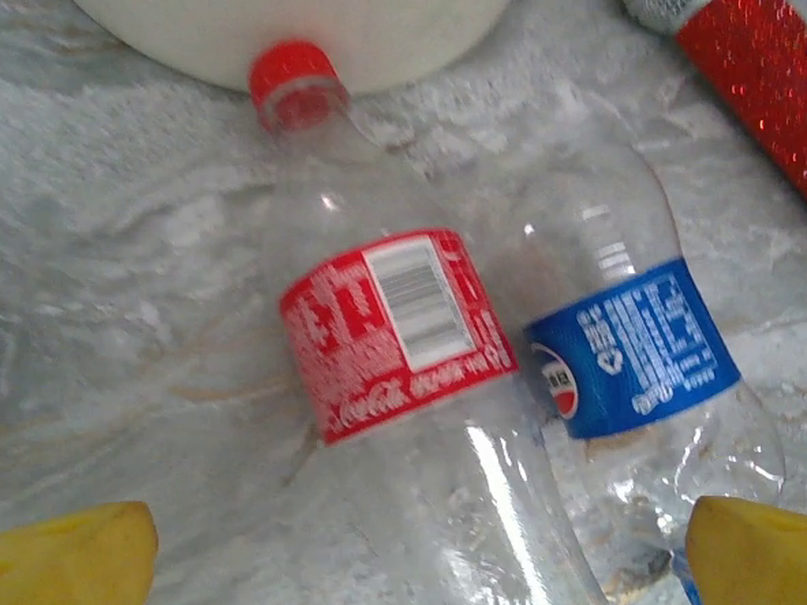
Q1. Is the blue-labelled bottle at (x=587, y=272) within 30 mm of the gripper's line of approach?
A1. No.

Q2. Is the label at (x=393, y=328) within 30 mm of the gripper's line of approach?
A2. Yes.

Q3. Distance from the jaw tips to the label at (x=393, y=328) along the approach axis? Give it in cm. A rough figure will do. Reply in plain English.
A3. The axial distance from the jaws to the label at (x=393, y=328) is 5 cm.

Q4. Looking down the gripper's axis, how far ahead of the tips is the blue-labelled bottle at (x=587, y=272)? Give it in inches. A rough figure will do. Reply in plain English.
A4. The forward offset of the blue-labelled bottle at (x=587, y=272) from the gripper's fingertips along the gripper's pointing direction is 4 in.

